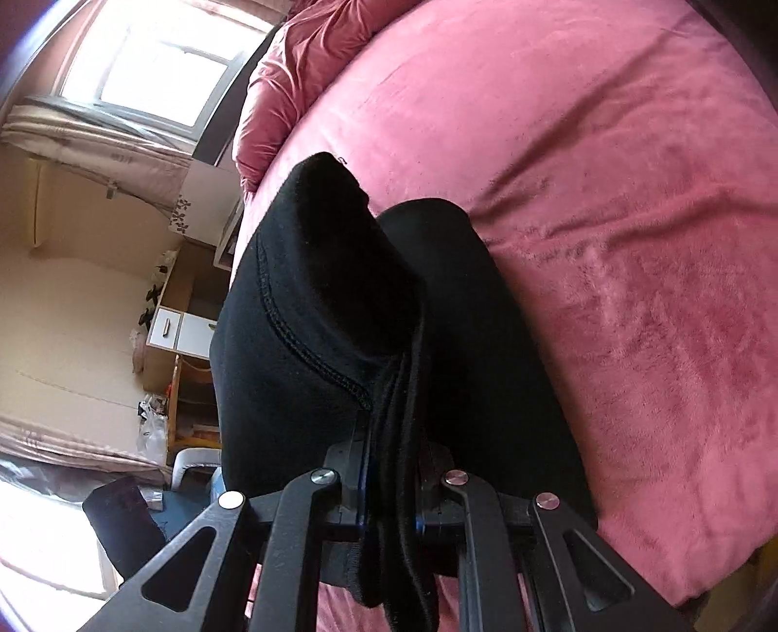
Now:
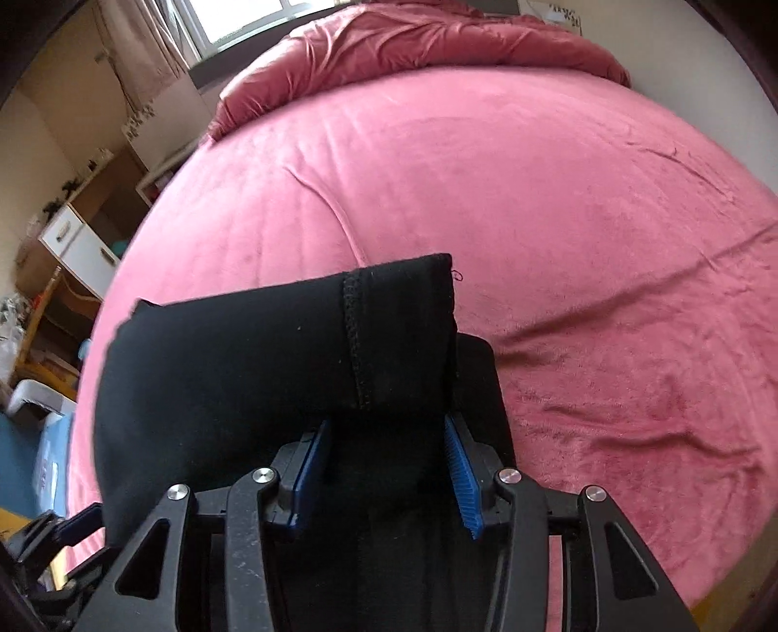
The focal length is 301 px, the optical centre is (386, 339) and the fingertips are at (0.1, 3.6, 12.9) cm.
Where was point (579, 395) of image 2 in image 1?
[576, 205]
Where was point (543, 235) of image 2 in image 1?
[493, 101]
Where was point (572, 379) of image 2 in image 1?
[563, 196]
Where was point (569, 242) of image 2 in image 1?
[517, 92]
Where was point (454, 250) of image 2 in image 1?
[428, 157]
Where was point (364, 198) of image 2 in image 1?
[361, 164]
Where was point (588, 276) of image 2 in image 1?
[541, 107]
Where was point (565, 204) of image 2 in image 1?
[506, 68]
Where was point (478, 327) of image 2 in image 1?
[461, 200]
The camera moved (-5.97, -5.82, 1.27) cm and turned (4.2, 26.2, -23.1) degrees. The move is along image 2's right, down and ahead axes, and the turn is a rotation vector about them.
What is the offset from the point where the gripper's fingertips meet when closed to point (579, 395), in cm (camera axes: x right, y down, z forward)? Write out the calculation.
In image 1: (576, 205)
Lens distortion: large, but it has little effect on this depth
Corrected for the turn = (576, 205) rotated by (-4.2, -26.2, 23.1) degrees = (444, 295)
Parallax in x = 444 - 579 = -135 px
Pixels from centre = 444 - 386 = 58 px
Depth = (focal length × move right - pixels from centre × move ahead) / parallax = (301 × (-5.97) - 58 × 1.27) / (-135) = (-1796.97 - 73.66) / (-135) = -1870.63 / (-135) = 13.9 cm
Right of the camera ≈ 10.7 cm
Down from the camera ≈ 3.1 cm
Offset = (right, down, depth) - fingertips = (10.7, 3.1, 13.9) - (0.1, 3.6, 12.9) = (10.6, -0.5, 1.0) cm
Is that point where the fingertips would close? no
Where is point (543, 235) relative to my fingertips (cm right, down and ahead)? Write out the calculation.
In image 1: (493, 101)
Lens distortion: too large to triangulate
Depth ≈ 19.8 cm
Right of the camera ≈ 12.1 cm
Down from the camera ≈ -8.0 cm
Offset = (right, down, depth) - fingertips = (12.1, -8.0, 19.8) - (0.1, 3.6, 12.9) = (12.0, -11.6, 6.9) cm
Is that point where the fingertips would close? no
